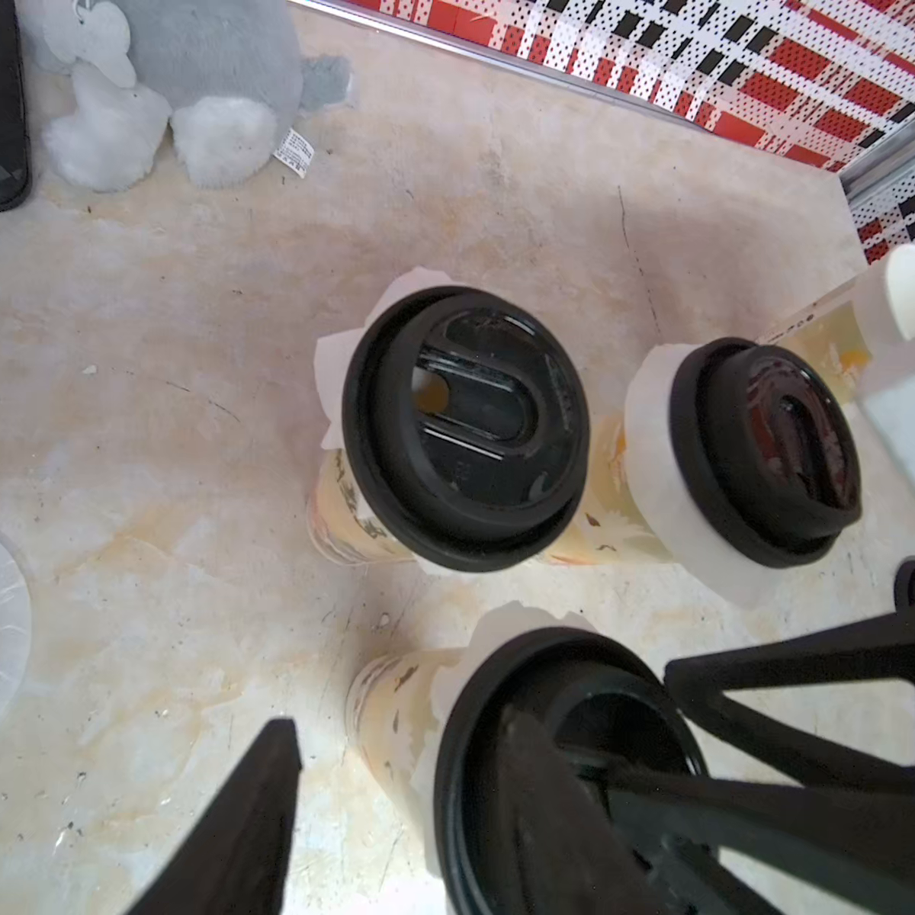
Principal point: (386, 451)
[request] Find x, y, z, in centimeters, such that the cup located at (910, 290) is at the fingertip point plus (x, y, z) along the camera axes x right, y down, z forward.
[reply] (29.4, -13.7, 19.9)
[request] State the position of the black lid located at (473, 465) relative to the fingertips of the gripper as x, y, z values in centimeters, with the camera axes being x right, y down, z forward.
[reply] (2.2, -4.7, 5.5)
